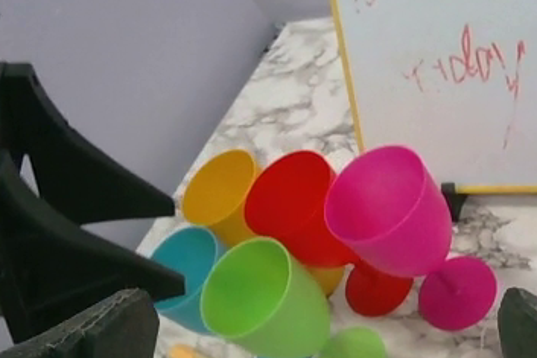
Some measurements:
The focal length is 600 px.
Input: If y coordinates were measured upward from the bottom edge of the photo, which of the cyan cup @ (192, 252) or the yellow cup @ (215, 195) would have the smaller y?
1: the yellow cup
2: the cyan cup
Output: 2
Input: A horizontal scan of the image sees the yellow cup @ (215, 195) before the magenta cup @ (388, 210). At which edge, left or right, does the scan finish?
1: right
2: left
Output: 1
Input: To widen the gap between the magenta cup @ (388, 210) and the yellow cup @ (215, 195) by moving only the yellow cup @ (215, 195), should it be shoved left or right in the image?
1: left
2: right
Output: 1
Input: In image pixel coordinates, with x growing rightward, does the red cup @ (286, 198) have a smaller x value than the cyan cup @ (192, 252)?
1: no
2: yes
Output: 1
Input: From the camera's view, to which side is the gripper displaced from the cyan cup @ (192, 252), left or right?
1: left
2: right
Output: 2
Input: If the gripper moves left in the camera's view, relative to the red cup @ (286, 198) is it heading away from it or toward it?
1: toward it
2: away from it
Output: 1
